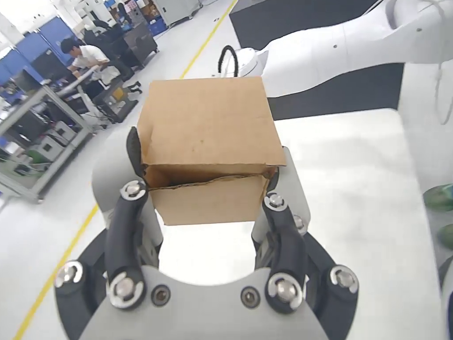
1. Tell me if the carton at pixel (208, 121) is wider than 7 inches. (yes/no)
no
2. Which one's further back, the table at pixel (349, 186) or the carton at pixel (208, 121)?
Looks like the table.
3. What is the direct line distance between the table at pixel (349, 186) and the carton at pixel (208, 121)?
approx 495 millimetres
